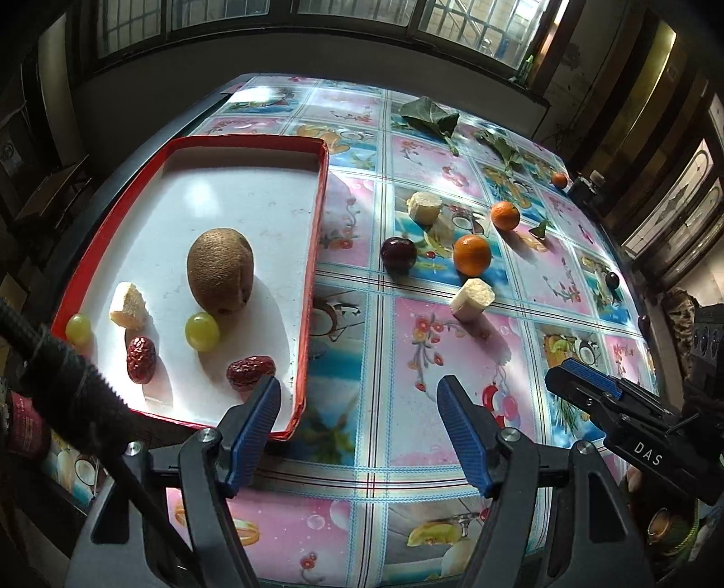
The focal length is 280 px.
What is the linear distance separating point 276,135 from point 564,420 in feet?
1.306

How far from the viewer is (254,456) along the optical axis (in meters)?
0.079

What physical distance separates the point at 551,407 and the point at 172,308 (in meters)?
0.308

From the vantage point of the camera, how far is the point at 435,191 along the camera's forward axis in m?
0.295

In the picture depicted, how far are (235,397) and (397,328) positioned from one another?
119 millimetres

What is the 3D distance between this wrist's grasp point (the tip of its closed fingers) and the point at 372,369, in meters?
0.049

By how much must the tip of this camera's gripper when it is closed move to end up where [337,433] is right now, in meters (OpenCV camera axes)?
(-0.013, 0.041, 0.022)

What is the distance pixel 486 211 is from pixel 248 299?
28.3cm

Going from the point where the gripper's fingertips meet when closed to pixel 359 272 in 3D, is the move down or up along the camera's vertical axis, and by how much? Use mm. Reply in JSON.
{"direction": "up", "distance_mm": 61}

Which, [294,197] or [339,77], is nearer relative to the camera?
[294,197]

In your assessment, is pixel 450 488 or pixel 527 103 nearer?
pixel 450 488

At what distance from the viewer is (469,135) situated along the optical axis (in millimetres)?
429

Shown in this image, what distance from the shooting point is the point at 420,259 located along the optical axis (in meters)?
0.236

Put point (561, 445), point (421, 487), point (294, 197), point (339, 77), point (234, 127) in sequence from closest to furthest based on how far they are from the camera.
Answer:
point (421, 487)
point (561, 445)
point (294, 197)
point (234, 127)
point (339, 77)

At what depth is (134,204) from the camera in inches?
7.80

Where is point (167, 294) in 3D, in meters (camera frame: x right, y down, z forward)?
(-0.142, -0.008, 0.171)

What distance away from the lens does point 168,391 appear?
5.49 inches

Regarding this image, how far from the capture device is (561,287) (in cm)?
26.4

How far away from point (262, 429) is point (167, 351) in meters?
0.112

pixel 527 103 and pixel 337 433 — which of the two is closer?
pixel 337 433

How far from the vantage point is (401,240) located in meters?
0.212

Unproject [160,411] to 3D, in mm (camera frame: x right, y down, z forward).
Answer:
(-124, 66, 133)

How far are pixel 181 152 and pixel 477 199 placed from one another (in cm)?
36.7

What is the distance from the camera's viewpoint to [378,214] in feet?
0.839

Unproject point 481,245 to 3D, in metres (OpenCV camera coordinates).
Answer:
(0.103, -0.051, 0.215)

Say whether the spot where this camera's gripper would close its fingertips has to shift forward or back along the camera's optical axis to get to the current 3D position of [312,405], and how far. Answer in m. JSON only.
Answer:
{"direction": "forward", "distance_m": 0.028}

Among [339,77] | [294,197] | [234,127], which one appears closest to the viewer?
[294,197]
